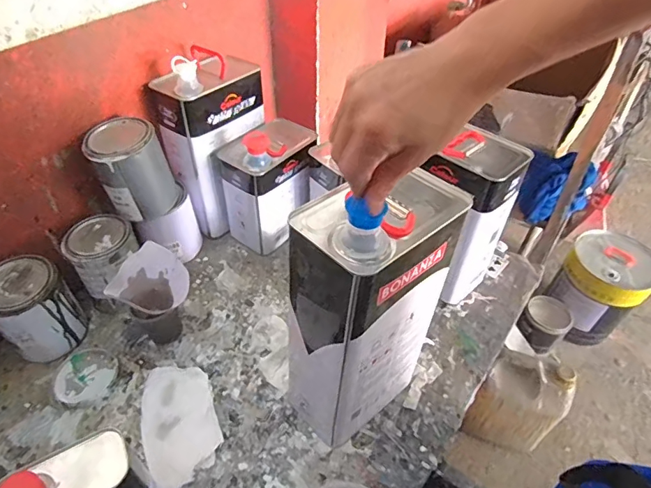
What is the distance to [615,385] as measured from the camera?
1.587 m

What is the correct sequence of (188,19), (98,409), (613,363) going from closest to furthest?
(98,409)
(188,19)
(613,363)

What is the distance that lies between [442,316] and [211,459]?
1.372 feet

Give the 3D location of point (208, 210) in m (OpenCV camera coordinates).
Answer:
(-0.222, -0.064, 0.838)

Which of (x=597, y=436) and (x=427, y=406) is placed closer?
(x=427, y=406)

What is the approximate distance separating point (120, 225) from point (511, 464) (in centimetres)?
132.4

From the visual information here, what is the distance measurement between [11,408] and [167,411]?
23.0 centimetres

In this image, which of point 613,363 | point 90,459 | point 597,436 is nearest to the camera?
point 90,459

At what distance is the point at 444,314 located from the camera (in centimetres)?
76.3

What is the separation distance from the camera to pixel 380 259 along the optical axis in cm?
40.0

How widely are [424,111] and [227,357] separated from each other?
0.508 m

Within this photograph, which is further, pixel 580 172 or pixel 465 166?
pixel 580 172

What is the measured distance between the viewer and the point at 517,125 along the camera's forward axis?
3.283 ft

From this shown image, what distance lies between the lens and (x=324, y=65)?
911 mm

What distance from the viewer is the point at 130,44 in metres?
0.679

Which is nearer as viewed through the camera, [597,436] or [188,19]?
[188,19]

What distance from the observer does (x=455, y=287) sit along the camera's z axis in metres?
0.776

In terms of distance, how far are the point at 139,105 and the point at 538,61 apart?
0.641m

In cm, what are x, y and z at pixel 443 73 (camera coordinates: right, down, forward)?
(7.6, -11.0, 29.6)

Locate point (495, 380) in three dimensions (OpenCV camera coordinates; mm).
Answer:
(460, 370, 1251)

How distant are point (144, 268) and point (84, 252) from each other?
0.294 ft

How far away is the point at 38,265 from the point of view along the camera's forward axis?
64.1 cm

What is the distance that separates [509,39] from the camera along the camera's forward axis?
285 millimetres
